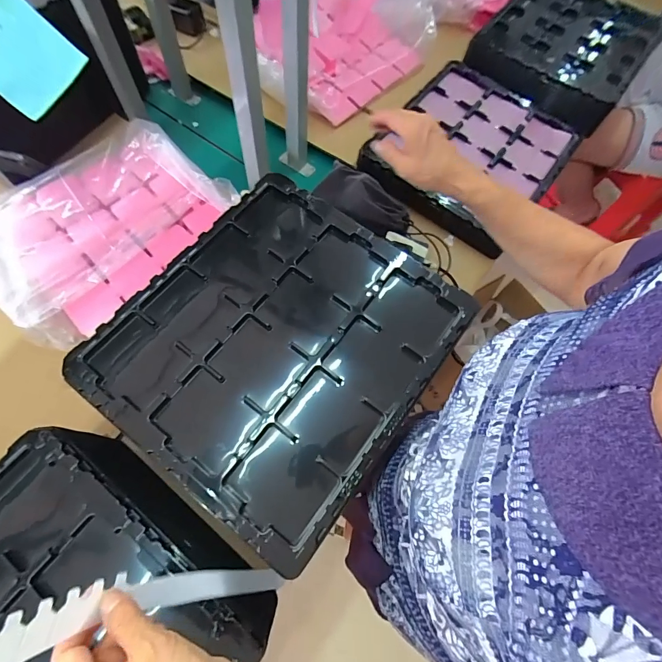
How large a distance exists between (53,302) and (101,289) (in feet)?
0.216

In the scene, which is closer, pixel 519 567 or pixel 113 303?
pixel 519 567

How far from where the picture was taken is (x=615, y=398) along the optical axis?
185 millimetres

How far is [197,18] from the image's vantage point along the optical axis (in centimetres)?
86.0

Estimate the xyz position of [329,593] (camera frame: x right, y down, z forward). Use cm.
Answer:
(-0.7, 87.5, 124.4)

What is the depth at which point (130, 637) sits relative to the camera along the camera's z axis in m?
0.249

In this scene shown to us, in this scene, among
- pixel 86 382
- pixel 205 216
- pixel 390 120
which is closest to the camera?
pixel 86 382

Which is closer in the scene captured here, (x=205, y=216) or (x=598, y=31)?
(x=205, y=216)

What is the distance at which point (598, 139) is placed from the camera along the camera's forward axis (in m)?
1.089

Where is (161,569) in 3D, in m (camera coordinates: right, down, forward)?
(-0.168, 0.235, 0.364)

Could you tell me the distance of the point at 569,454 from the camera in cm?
19.3

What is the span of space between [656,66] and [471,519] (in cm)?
150.4

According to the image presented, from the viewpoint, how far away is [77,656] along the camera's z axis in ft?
0.800

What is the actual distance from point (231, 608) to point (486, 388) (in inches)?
12.75

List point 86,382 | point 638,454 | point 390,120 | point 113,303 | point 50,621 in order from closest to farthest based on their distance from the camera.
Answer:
point 638,454 < point 50,621 < point 86,382 < point 390,120 < point 113,303

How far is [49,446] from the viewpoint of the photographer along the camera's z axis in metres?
0.396

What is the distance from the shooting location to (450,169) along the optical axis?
0.456m

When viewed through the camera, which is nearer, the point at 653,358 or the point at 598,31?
the point at 653,358

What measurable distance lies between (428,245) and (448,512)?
508mm

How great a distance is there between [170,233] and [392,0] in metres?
0.726

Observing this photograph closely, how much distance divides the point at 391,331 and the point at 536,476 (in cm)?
50.3

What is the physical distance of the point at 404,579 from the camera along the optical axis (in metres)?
0.408

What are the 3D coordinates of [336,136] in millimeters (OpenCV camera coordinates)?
(11, -427, 826)
